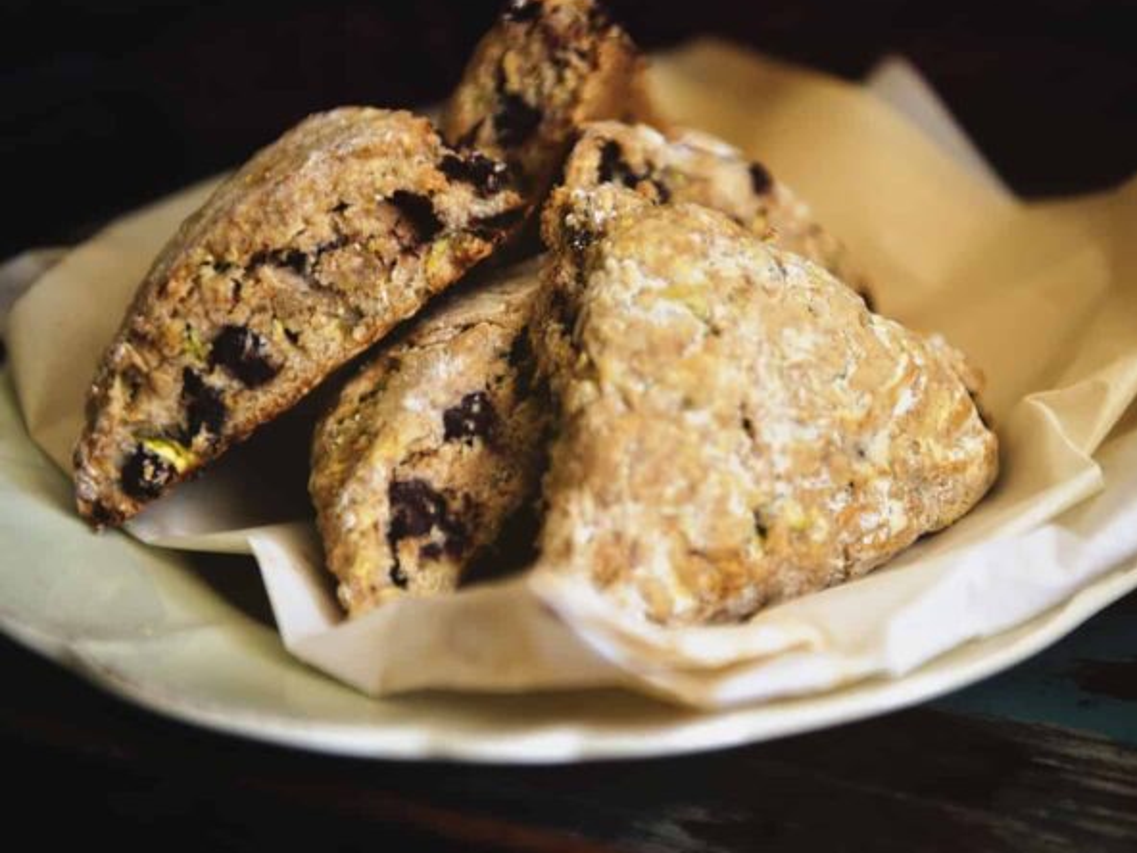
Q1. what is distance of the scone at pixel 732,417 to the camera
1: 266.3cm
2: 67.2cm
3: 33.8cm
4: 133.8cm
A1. 3

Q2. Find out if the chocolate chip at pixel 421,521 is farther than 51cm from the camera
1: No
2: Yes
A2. 1

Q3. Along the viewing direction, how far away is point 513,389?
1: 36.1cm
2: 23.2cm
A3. 1

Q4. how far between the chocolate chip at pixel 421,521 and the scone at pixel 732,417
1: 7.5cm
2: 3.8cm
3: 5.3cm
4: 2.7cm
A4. 3

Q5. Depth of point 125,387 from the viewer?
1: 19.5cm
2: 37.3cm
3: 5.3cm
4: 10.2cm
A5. 2

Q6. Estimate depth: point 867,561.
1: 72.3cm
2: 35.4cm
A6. 2

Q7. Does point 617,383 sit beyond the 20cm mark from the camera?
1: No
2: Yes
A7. 2

